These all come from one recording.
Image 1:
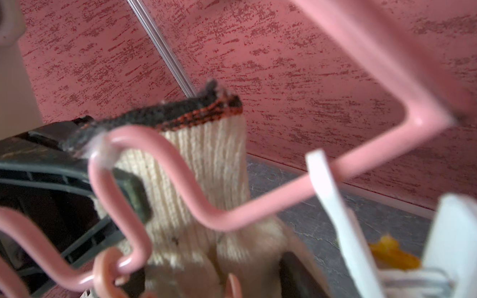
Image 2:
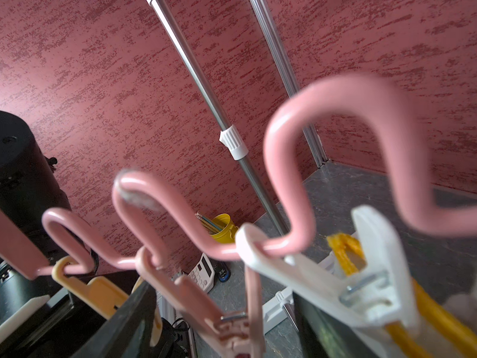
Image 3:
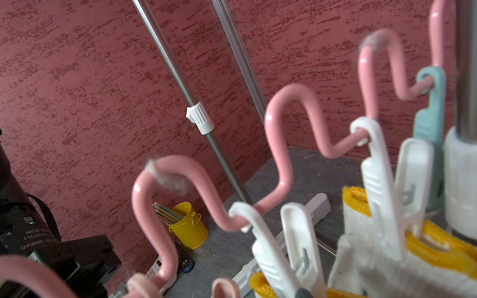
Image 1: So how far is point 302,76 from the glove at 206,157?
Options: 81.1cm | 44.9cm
44.9cm
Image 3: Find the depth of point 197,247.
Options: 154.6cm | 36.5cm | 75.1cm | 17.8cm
75.1cm
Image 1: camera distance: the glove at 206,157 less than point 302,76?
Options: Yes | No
Yes
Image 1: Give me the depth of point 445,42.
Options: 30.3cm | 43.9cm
30.3cm
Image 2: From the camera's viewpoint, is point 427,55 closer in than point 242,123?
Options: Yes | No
Yes
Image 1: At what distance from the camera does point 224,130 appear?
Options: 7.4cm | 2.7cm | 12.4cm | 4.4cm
7.4cm
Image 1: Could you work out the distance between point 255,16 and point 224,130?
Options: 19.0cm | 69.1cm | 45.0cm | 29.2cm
45.0cm
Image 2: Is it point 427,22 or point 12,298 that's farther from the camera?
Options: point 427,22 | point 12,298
point 427,22
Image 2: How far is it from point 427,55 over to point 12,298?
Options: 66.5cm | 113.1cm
66.5cm
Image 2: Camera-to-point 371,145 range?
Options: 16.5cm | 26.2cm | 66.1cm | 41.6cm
66.1cm
